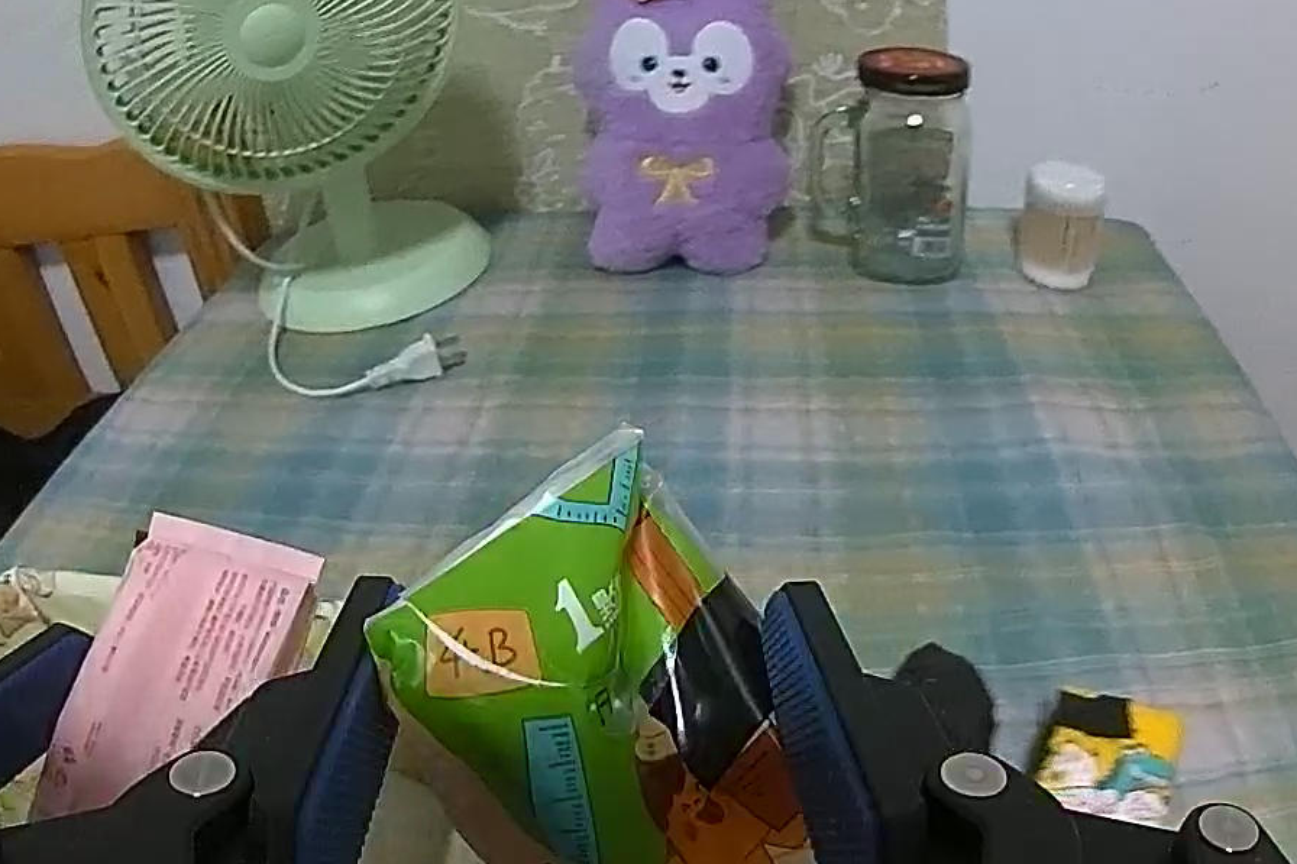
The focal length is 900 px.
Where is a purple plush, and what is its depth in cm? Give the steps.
Pixel: (679, 77)
Endpoints: (588, 107), (778, 107)
Apparent size = 778 - 588 = 190 px
Physical size: about 12.3 cm
Distance = focal length * physical size / apparent size = 900 * 12.3 / 190 = 58.3 cm
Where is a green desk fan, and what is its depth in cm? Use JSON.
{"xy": [269, 12], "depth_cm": 41.5}
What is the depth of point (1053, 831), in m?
0.065
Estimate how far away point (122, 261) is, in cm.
75.6
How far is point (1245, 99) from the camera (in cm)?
52.9
